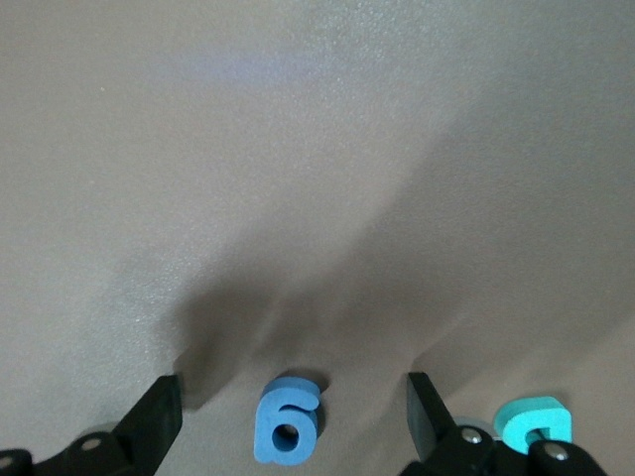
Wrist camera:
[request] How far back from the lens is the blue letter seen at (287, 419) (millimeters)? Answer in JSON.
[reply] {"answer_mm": 142}
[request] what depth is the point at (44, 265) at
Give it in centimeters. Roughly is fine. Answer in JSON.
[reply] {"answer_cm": 14}
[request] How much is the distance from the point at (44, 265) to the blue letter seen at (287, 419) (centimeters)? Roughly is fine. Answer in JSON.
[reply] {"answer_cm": 11}
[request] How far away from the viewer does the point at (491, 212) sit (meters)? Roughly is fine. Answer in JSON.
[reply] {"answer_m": 0.14}
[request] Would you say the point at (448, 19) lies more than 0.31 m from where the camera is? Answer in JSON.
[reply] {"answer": false}
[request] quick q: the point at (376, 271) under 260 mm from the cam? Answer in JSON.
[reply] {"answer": true}
